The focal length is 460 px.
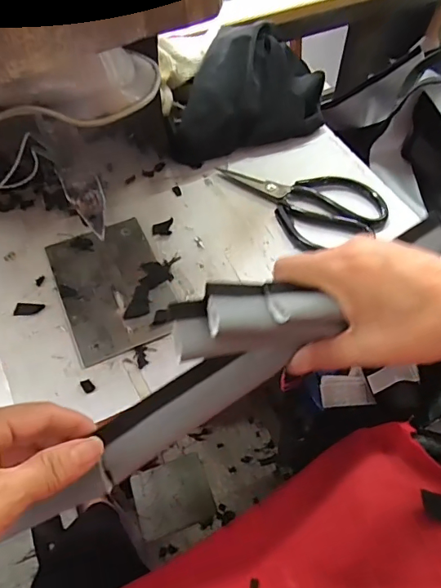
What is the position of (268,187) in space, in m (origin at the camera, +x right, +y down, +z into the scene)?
(0.050, -0.111, 0.483)

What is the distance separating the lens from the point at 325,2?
61.7 centimetres

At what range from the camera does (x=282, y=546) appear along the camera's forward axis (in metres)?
0.489

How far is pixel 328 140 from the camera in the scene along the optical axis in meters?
0.537

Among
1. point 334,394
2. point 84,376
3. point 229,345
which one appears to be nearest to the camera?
point 229,345

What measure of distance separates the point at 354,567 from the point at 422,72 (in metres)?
0.525

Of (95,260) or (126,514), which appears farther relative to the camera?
(126,514)

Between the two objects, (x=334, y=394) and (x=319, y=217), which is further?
(x=334, y=394)

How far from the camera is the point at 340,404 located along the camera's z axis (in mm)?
603

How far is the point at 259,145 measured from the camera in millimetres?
532

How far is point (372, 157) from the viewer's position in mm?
572

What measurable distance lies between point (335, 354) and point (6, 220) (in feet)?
1.185

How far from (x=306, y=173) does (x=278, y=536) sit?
0.393 meters

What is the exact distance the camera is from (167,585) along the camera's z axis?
0.479 metres

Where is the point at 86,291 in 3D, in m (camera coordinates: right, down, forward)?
(-0.122, -0.003, 0.419)

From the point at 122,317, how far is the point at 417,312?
0.801ft

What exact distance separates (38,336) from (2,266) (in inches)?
3.57

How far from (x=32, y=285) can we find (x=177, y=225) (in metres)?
0.149

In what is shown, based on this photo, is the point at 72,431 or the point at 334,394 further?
the point at 334,394

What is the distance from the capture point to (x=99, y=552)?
0.637m

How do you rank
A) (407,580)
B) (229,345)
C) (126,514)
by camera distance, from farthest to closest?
(126,514)
(407,580)
(229,345)

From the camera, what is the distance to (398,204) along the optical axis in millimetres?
469

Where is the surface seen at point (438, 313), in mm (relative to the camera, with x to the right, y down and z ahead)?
(117, 10, 248)
